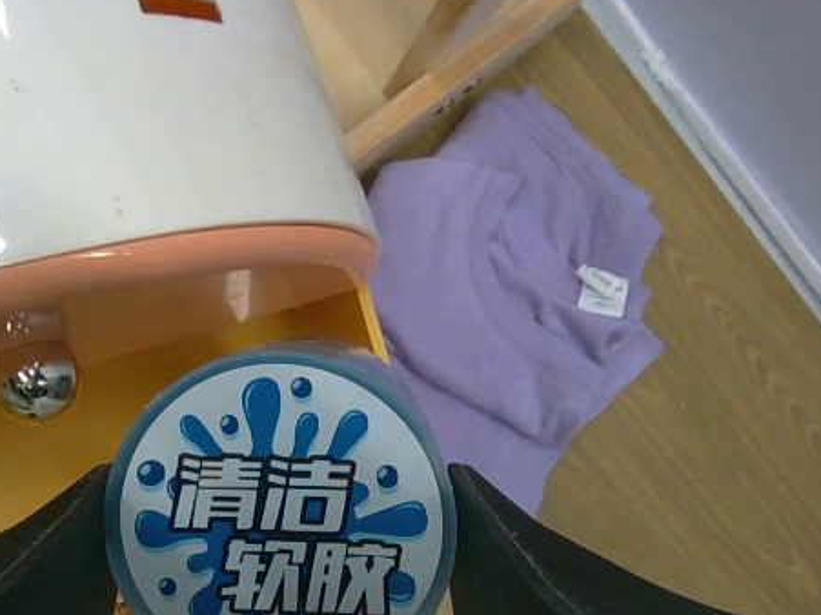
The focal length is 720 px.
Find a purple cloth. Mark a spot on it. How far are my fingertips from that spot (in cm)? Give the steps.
Where the fingertips would meet: at (285, 482), depth ~ 14.9 cm
Purple cloth: at (488, 224), depth ~ 41.0 cm
Ahead = object depth - fingertip depth = 41.0 - 14.9 = 26.1 cm
Right of the fingertips ~ 10.6 cm
Down from the fingertips ~ -11.3 cm
Straight-line distance = sqrt(ahead**2 + right**2 + down**2) = sqrt(26.1**2 + 10.6**2 + (-11.3)**2) = 30.4 cm
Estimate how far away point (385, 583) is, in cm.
12.4
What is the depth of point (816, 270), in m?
0.497
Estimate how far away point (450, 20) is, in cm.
35.1
